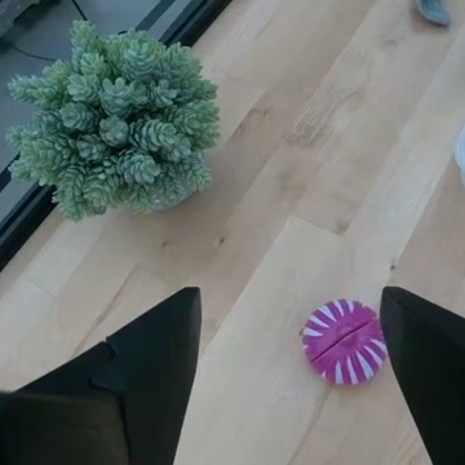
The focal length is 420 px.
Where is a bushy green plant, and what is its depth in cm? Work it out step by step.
Position in the image: (119, 134)
Edge pixels: (32, 120), (217, 120)
Size in pixels = 217 - 32 = 185 px
True size ≈ 12.3 cm
Depth = focal length × true size / size in pixels = 420 × 12.3 / 185 = 27.9 cm
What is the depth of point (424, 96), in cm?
38.0
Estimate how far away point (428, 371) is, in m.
0.083
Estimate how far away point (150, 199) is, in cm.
29.8
